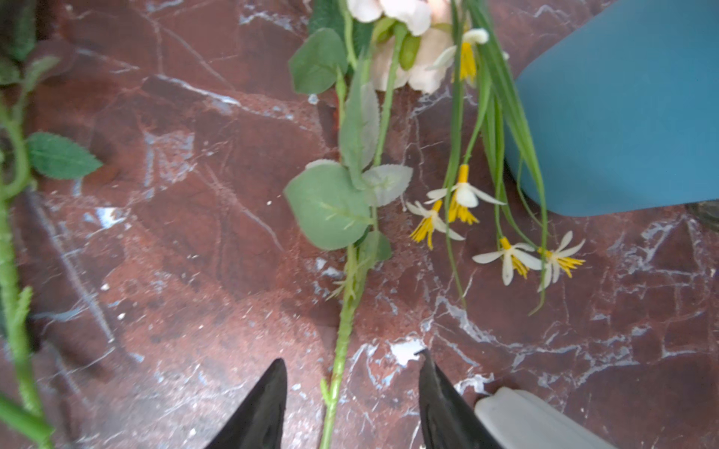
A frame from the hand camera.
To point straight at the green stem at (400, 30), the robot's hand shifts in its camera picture up.
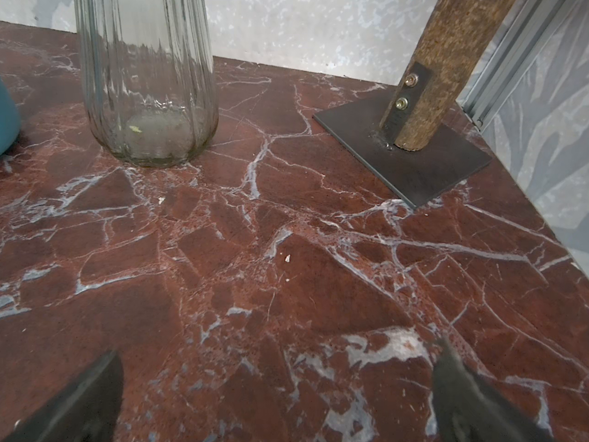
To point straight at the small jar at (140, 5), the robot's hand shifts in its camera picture up.
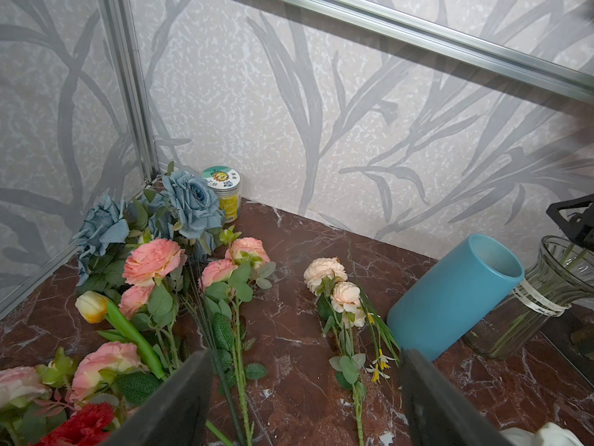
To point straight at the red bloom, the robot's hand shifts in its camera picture down.
